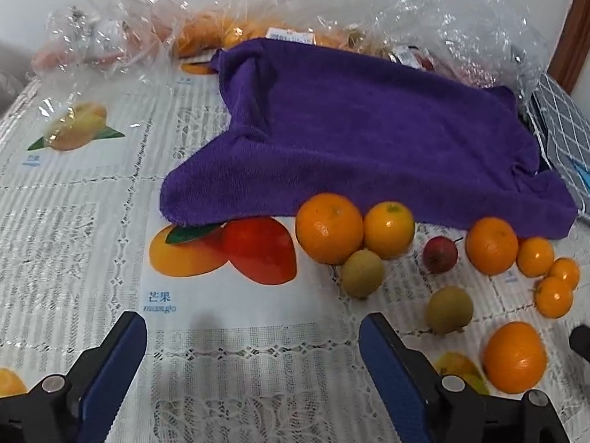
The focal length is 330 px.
Question: If this photo were rotated 90 degrees counterclockwise, would the red fruit located at column 440, row 250 end up nearer the bottom or top?
Answer: top

Question: If the camera image were flipped horizontally, on which side of the big orange located at column 331, row 228 would the red fruit located at column 440, row 250 appear, left or right?
Answer: left

